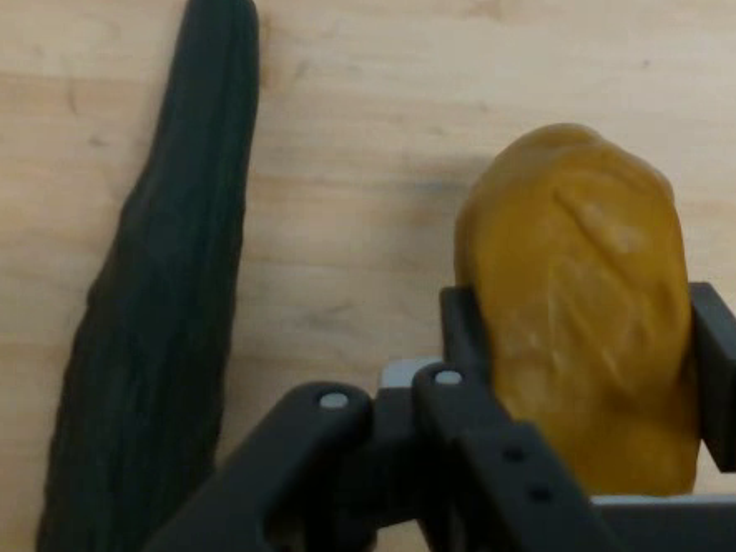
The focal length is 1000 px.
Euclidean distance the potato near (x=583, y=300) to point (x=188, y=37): 134 mm
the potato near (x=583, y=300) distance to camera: 175 mm
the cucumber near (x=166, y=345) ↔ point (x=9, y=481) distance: 57 mm
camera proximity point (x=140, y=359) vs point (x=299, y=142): point (x=140, y=359)
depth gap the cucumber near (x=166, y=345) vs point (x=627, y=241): 50 mm
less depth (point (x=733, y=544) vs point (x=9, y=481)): point (x=733, y=544)
